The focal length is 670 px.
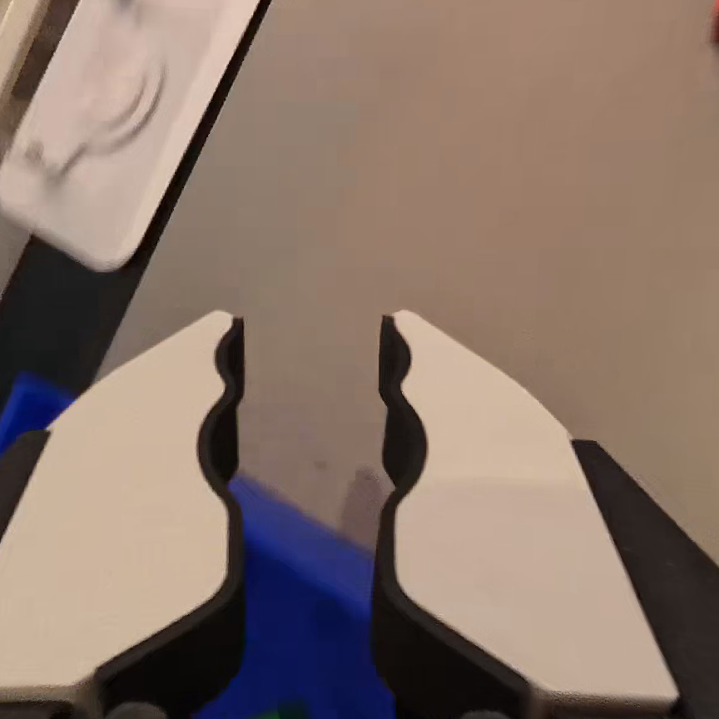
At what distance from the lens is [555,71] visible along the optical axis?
33.3 cm

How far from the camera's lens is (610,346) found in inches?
11.84

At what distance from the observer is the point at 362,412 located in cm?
34.2

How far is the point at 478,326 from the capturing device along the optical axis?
32.6 cm

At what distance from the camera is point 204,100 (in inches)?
16.46

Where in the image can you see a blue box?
(297, 600)

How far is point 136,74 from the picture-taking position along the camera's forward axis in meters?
0.437

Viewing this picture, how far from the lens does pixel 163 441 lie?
9.1 centimetres
